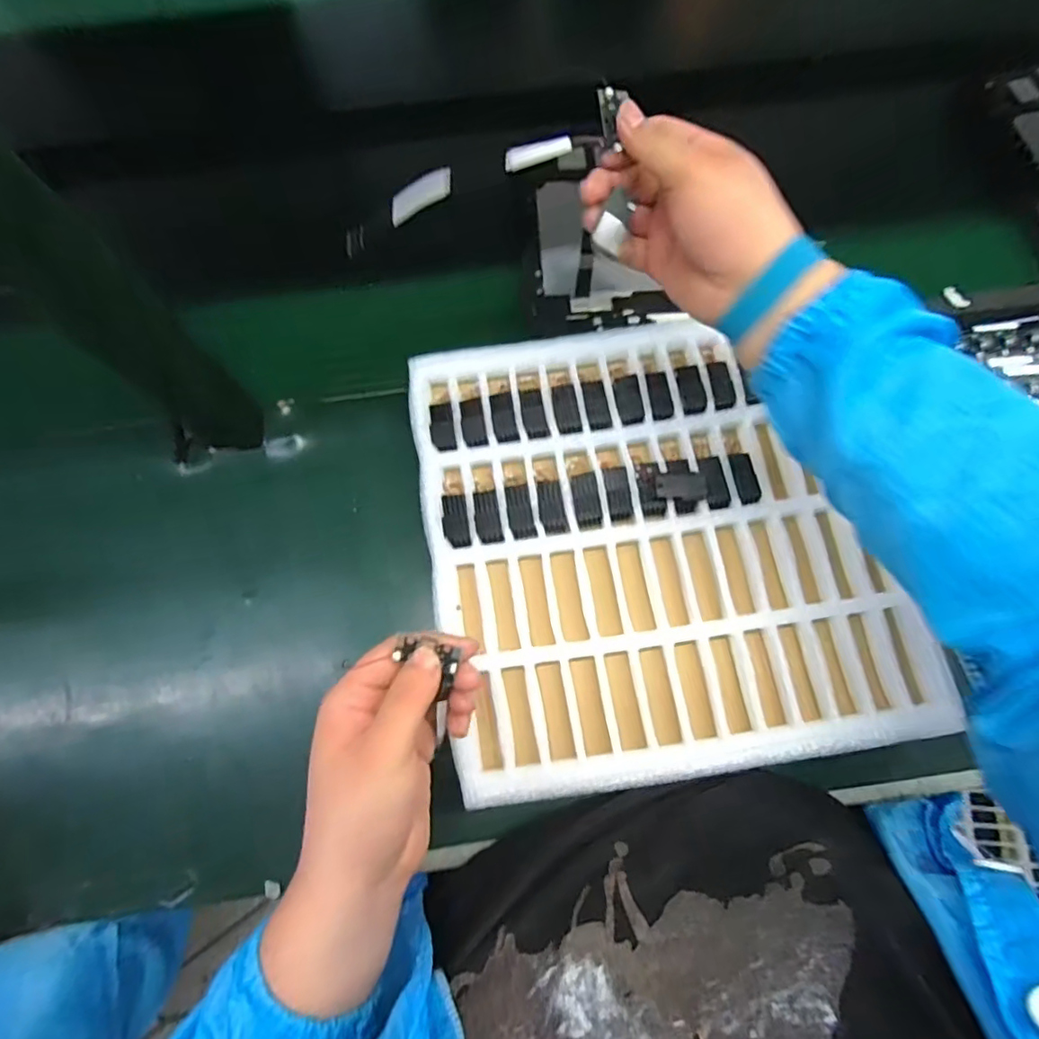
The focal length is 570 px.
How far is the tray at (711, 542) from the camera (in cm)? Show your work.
Edge pixels: (452, 752), (953, 679)
True size ≈ 38.6 cm
Apparent size = √((953 − 452)² + (752 − 679)²) = 506 px
Depth = focal length × true size / apparent size = 570 × 38.6 / 506 = 43.5 cm
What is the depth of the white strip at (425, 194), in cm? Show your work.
Edge pixels: (390, 213), (451, 176)
True size ≈ 4.1 cm
Apparent size = √((451 − 390)² + (213 − 176)²) = 71 px
Depth = focal length × true size / apparent size = 570 × 4.1 / 71 = 32.9 cm
